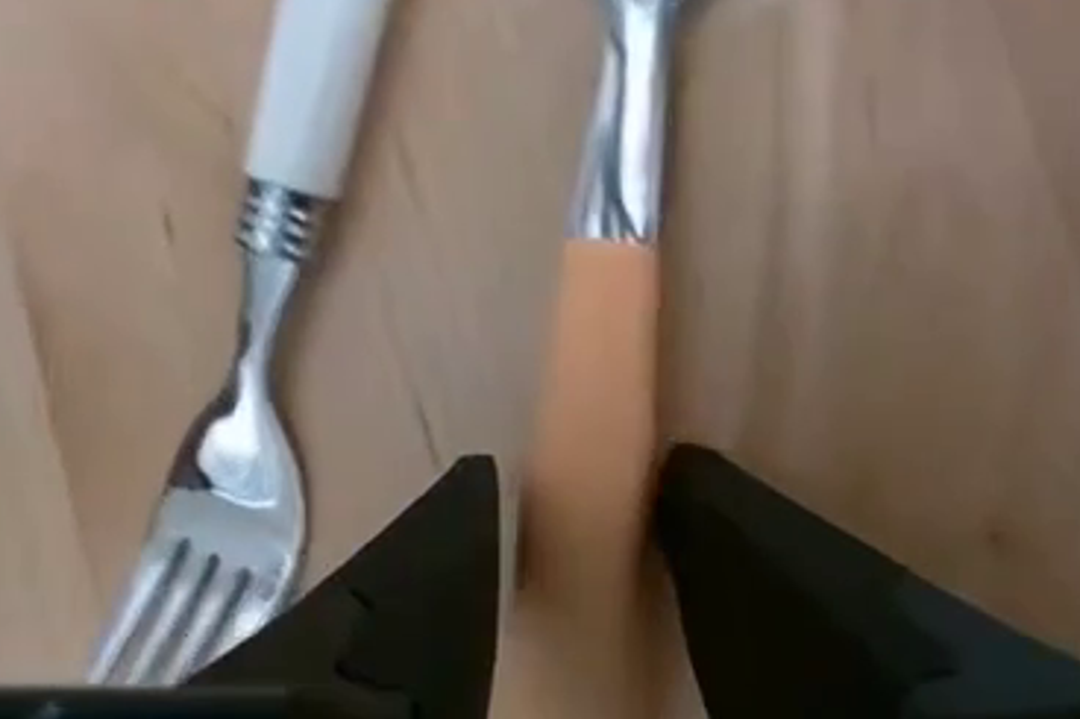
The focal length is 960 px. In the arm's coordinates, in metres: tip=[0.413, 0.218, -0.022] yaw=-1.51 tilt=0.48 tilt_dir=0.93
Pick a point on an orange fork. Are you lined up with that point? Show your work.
Orange fork: at (588, 350)
Going straight down, the gripper lands at: (602, 485)
Offset right in the picture ≈ 0.004 m
Offset up in the picture ≈ 0.018 m
Picture right, in the arm's axes = (cos(yaw), sin(yaw)) = (cos(-1.51), sin(-1.51)) = (0.061, -0.998)
Picture up, in the arm's axes = (-sin(yaw), cos(yaw)) = (0.998, 0.061)
Move = offset right × picture right + offset up × picture up = 0.004 × (0.061, -0.998) + 0.018 × (0.998, 0.061) = (0.018, -0.003) m
Goal = tip + move = (0.413, 0.218) + (0.018, -0.003) = (0.431, 0.215) m
Distance to move = √(0.018² + (-0.003)²) = 0.018 m
Lined up (within 0.02 m)? 0.018 < 0.02, so yes
